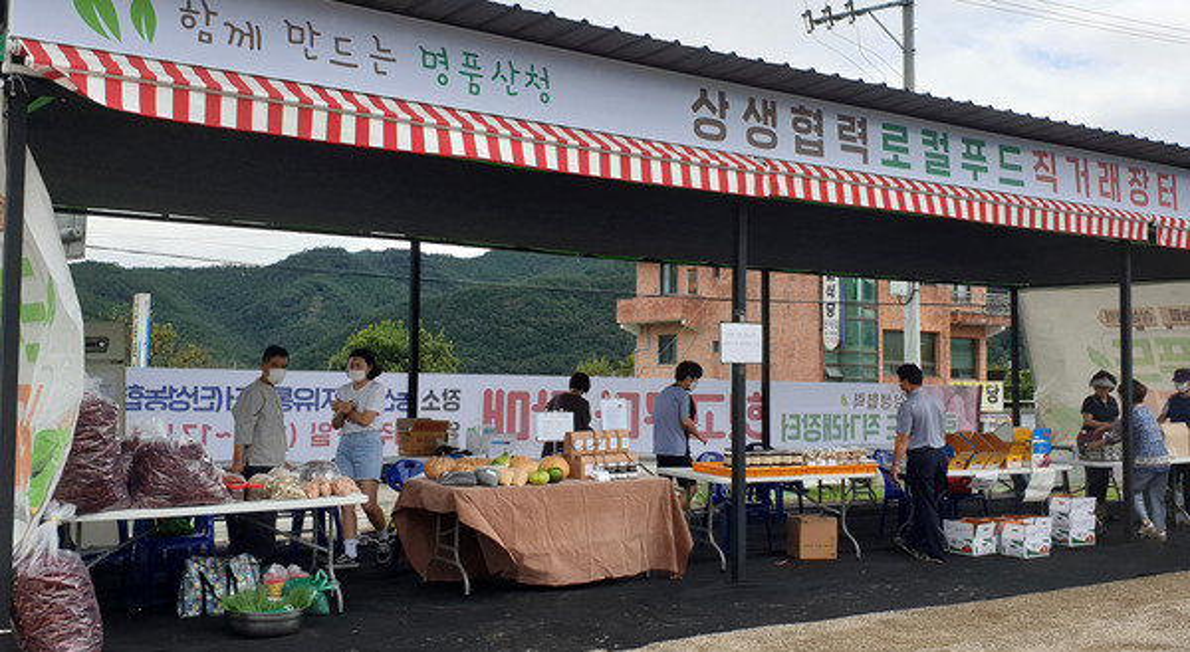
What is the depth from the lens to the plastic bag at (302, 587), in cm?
593.0
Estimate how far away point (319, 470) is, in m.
6.414
